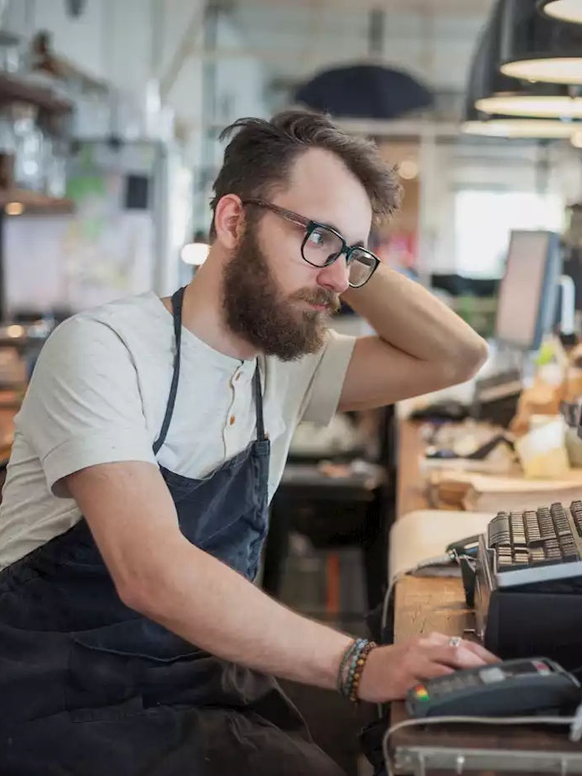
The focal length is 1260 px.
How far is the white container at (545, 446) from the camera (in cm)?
304.5
